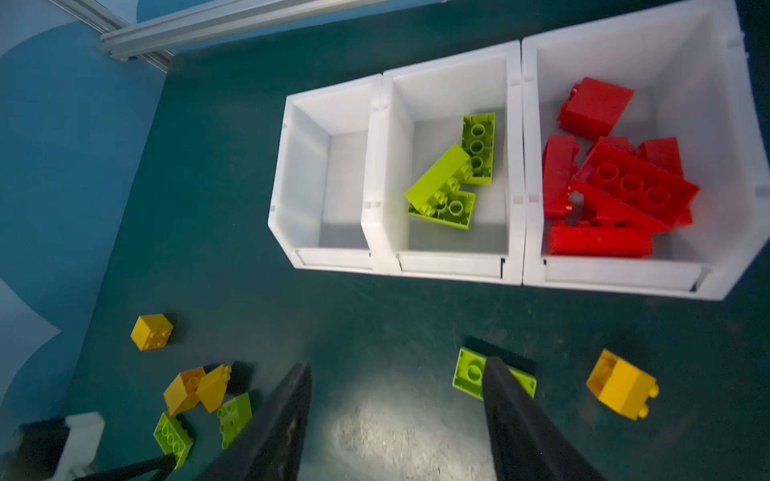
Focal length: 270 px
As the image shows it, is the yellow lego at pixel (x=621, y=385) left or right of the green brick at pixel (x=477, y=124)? Right
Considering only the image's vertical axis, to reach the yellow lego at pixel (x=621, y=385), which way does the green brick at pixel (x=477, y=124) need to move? Down
